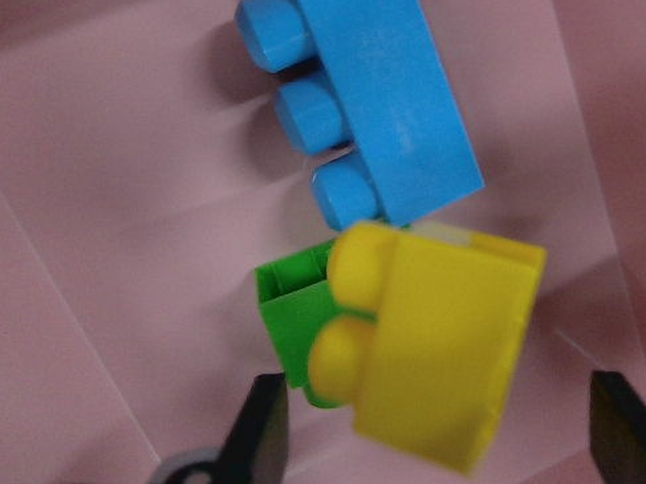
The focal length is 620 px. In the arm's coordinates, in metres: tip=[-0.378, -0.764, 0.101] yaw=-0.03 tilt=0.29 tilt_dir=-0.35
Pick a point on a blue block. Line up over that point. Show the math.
Blue block: at (346, 9)
Where the gripper would land: (443, 388)
Offset right in the picture ≈ -0.009 m
Offset up in the picture ≈ 0.099 m
Picture right, in the arm's axes = (cos(yaw), sin(yaw)) = (cos(-0.03), sin(-0.03)) = (1.000, -0.030)
Picture up, in the arm's axes = (-sin(yaw), cos(yaw)) = (0.030, 1.000)
Move = offset right × picture right + offset up × picture up = -0.009 × (1.000, -0.030) + 0.099 × (0.030, 1.000) = (-0.006, 0.099) m
New position = tip + move = (-0.378, -0.764) + (-0.006, 0.099) = (-0.384, -0.665) m
Distance to move = √((-0.006)² + 0.099²) = 0.099 m
Lined up to begin with (within 0.02 m)? 0.099 ≥ 0.02, so no
